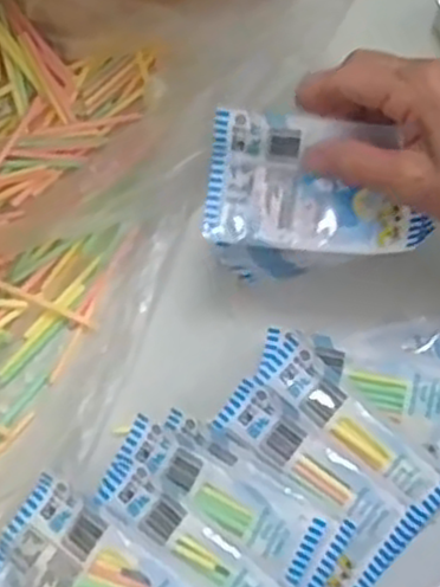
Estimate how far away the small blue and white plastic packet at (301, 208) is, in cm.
40.3
